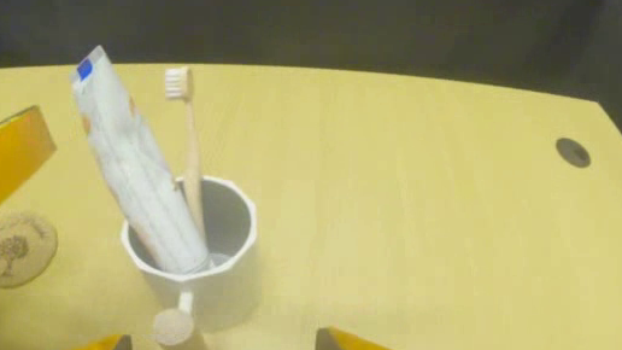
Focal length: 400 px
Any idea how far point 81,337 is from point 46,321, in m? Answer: approx. 0.036 m
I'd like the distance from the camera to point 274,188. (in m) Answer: approx. 0.369 m
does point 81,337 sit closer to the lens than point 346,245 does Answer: yep
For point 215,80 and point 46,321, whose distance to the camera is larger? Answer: point 215,80
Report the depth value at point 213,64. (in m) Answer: approx. 0.553 m
